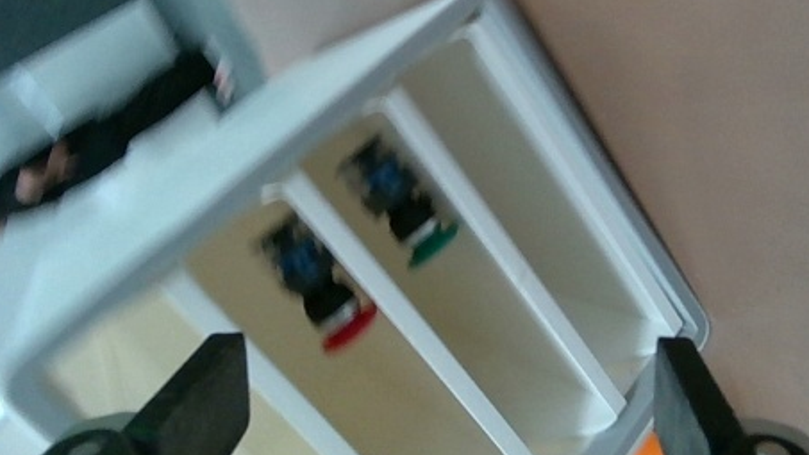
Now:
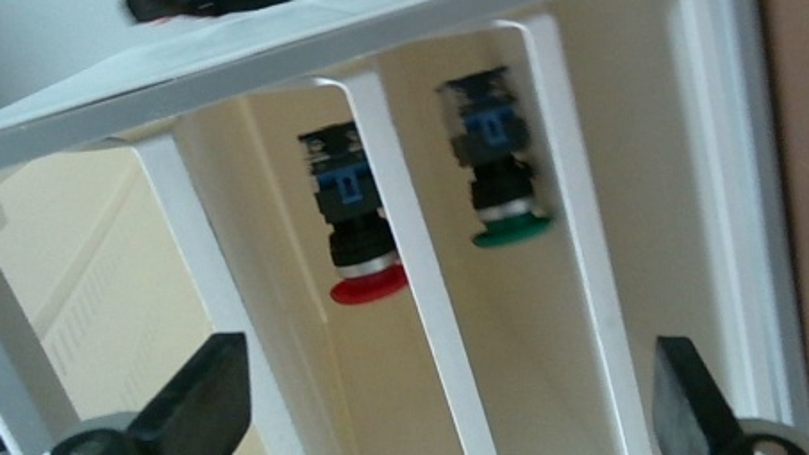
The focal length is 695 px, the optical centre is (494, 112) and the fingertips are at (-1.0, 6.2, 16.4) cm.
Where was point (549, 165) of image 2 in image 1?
[438, 188]
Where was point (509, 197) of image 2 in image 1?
[420, 222]
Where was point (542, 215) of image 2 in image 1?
[447, 225]
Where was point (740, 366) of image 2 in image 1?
[632, 281]
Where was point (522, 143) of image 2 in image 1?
[413, 181]
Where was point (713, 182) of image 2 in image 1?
[553, 156]
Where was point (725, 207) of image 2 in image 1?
[567, 168]
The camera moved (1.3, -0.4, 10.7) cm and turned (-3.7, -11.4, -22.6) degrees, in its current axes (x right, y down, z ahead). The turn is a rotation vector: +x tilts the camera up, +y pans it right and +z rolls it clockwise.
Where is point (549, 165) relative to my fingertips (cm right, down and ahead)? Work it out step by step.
In image 1: (438, 188)
Lens distortion: small
Corrected for the turn = (438, 188) rotated by (3.7, 11.4, 22.6) degrees = (557, 144)
Disparity in y = 144 - 165 = -21 px
Pixels from centre = 144 - 112 = 32 px
Depth = (focal length × move down - pixels from centre × move ahead) / disparity = (695 × (-0.4) - 32 × 10.7) / (-21) = (-278 - 342.4) / (-21) = -620.4 / (-21) = 29.5 cm
Right of the camera = (x - centre x) × depth / focal length = (549 - 494) × 29.5 / 695 = 2.3 cm
Down from the camera = (y - centre y) × depth / focal length = (165 - 112) × 29.5 / 695 = 2.2 cm
Offset = (right, down, depth) - fingertips = (2.3, 2.2, 29.5) - (-1.0, 6.2, 16.4) = (3.3, -4.0, 13.1) cm
Would closing now pinch that exact spot? no
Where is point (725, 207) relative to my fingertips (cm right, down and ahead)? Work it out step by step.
In image 1: (567, 168)
Lens distortion: small, but the point shifts too little to triangulate reliably
Estimated depth ≈ 29.6 cm
Right of the camera = (x - centre x) × depth / focal length = (725 - 494) × 29.6 / 695 = 9.8 cm
Down from the camera = (y - centre y) × depth / focal length = (207 - 112) × 29.6 / 695 = 4.0 cm
Offset = (right, down, depth) - fingertips = (9.8, 4.0, 29.6) - (-1.0, 6.2, 16.4) = (10.8, -2.2, 13.2) cm
Would closing now pinch that exact spot? no
